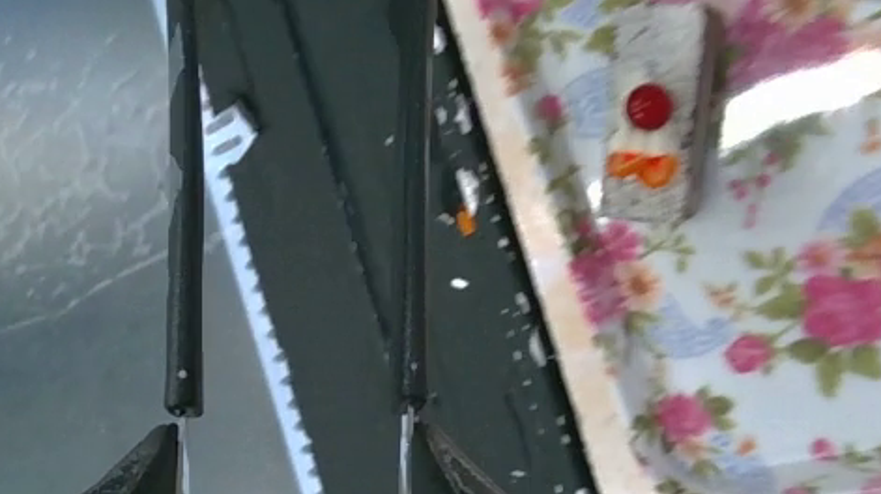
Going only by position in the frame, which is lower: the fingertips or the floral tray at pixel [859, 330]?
The fingertips
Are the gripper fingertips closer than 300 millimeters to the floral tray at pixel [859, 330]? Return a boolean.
True
